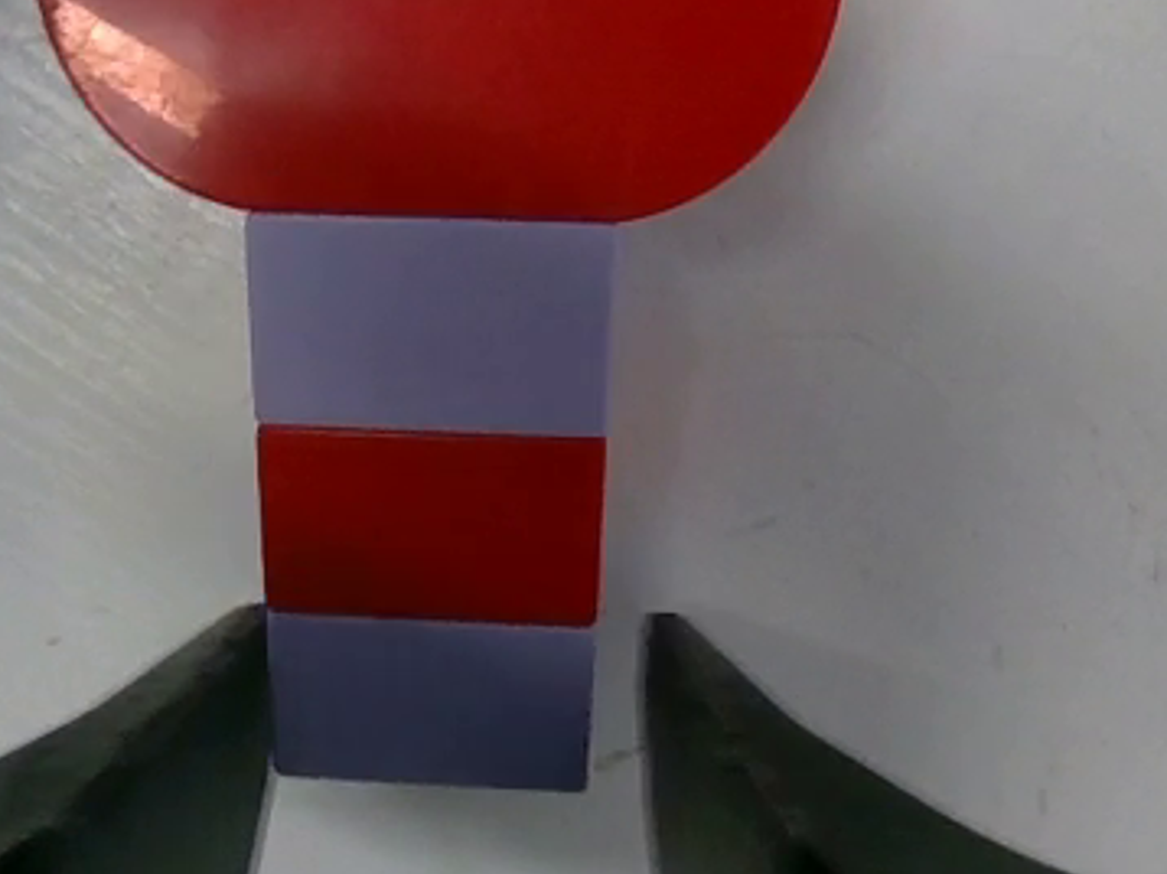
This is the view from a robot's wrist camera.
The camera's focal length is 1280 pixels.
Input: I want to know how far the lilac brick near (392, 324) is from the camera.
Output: 11.1 cm
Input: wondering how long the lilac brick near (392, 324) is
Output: 3.1 cm
